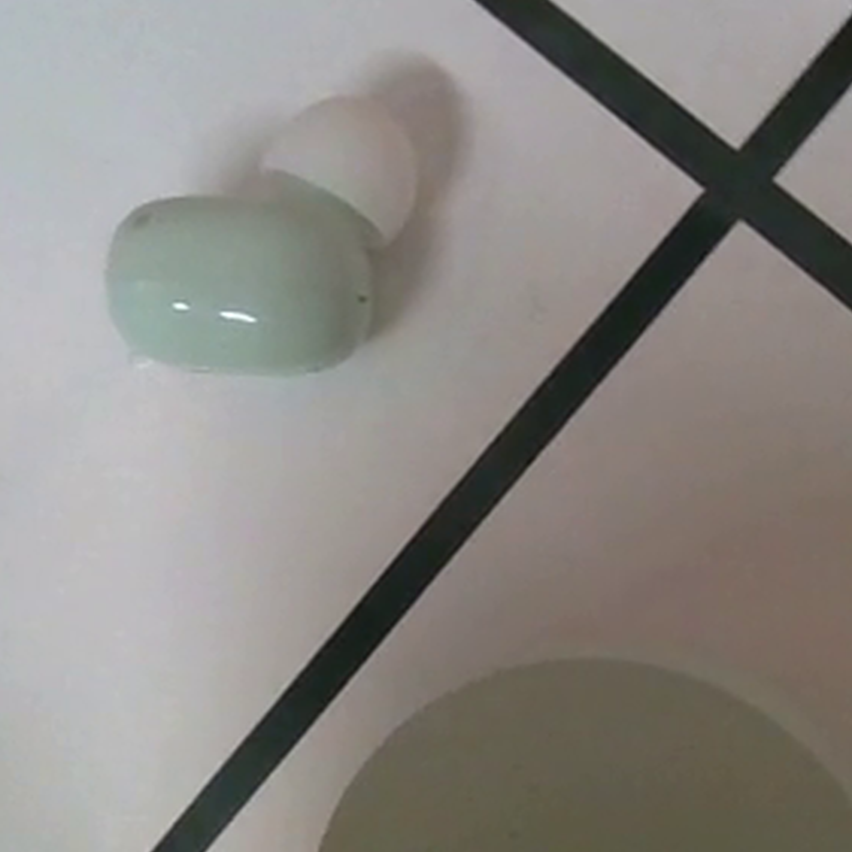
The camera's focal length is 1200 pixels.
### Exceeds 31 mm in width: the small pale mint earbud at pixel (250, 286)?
nope

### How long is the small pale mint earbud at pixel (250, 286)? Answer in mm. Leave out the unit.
28

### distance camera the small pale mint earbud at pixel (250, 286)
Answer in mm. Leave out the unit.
96

